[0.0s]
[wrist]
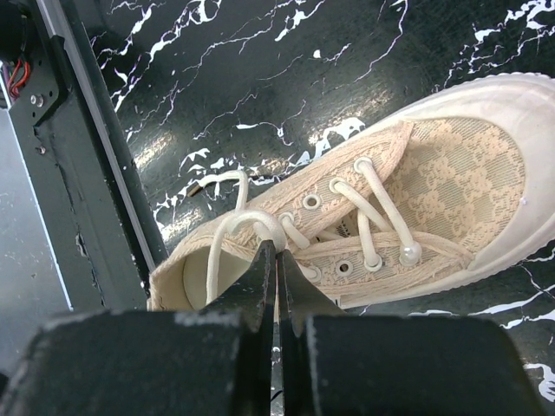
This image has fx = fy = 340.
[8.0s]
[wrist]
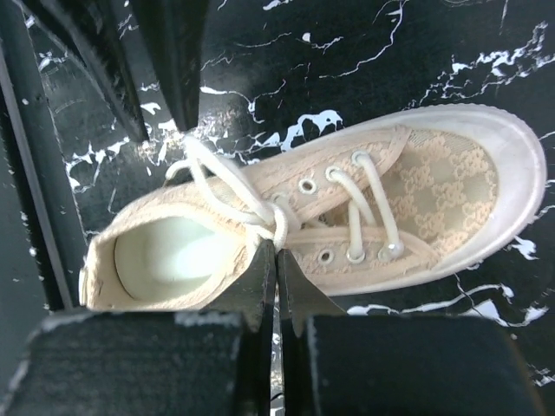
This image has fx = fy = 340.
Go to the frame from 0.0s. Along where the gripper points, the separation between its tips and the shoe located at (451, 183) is 34 millimeters.
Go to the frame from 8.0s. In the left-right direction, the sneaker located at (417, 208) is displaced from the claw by 76 millimeters to the right.
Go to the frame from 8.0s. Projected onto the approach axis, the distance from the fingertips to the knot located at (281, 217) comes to 13 millimeters.
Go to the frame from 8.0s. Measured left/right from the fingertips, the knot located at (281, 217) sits 2 millimeters to the right.
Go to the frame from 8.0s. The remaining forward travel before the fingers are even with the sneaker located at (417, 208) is 37 millimeters.
